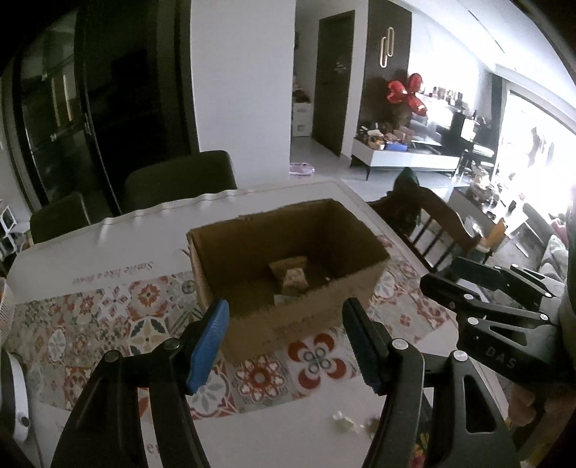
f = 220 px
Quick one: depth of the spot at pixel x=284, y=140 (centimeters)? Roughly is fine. Maybe 135 centimeters.
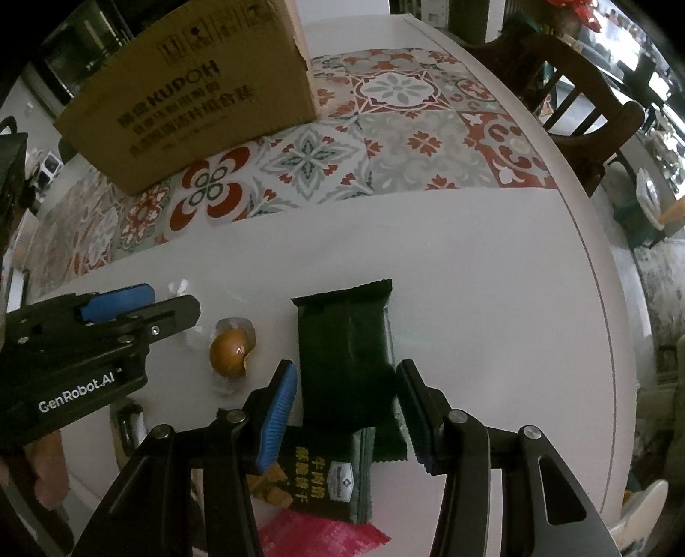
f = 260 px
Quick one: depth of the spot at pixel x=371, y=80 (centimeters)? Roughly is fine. Maybe 21 centimeters.
